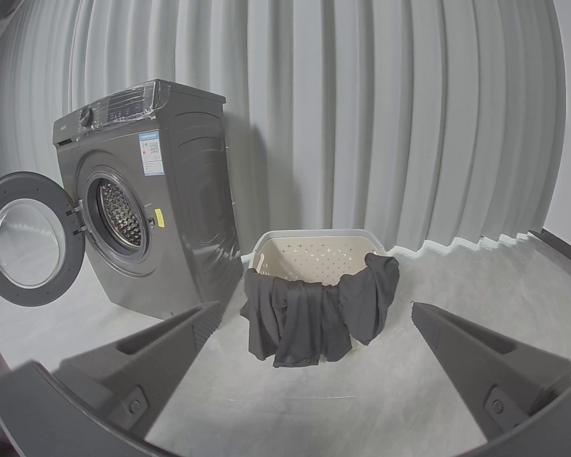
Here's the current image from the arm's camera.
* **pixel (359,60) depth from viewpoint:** 0.684 m
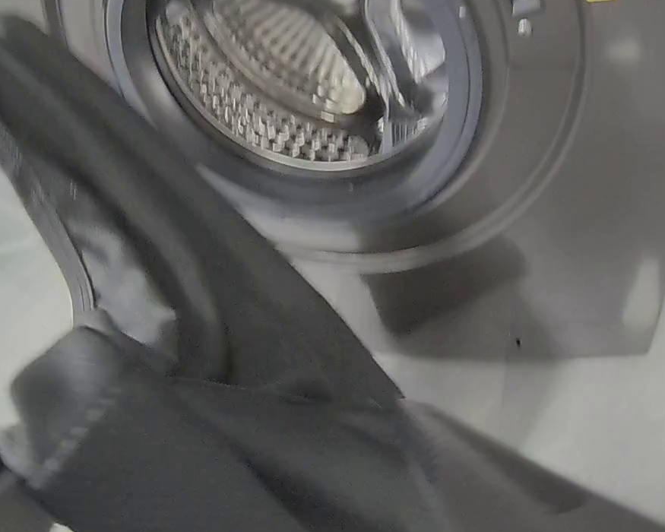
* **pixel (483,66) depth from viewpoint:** 0.233 m
